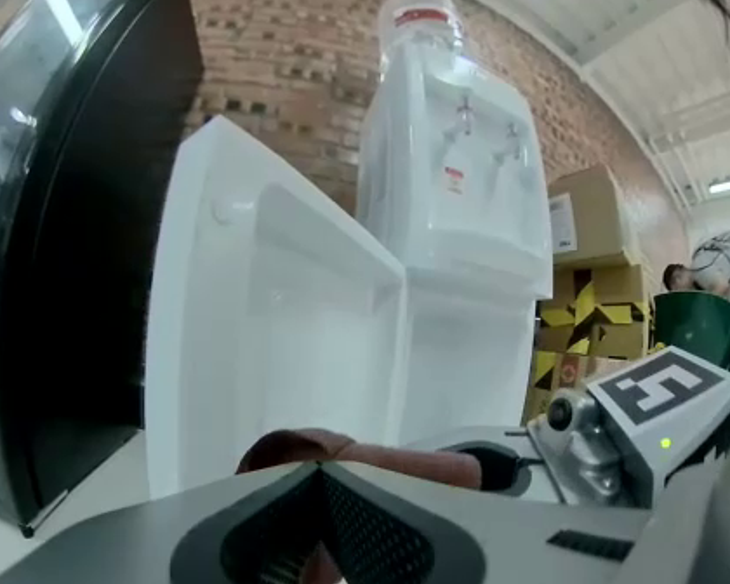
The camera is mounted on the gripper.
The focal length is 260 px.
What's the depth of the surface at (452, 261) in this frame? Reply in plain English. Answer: The estimated depth of the surface at (452, 261) from the camera is 35.3 centimeters.
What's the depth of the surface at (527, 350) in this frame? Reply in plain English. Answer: The estimated depth of the surface at (527, 350) from the camera is 45.4 centimeters.
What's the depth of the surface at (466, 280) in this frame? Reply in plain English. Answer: The estimated depth of the surface at (466, 280) from the camera is 38.1 centimeters.
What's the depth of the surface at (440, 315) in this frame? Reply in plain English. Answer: The estimated depth of the surface at (440, 315) from the camera is 39.7 centimeters.
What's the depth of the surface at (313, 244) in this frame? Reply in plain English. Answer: The estimated depth of the surface at (313, 244) from the camera is 19.8 centimeters.
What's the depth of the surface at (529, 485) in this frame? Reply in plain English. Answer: The estimated depth of the surface at (529, 485) from the camera is 9.5 centimeters.
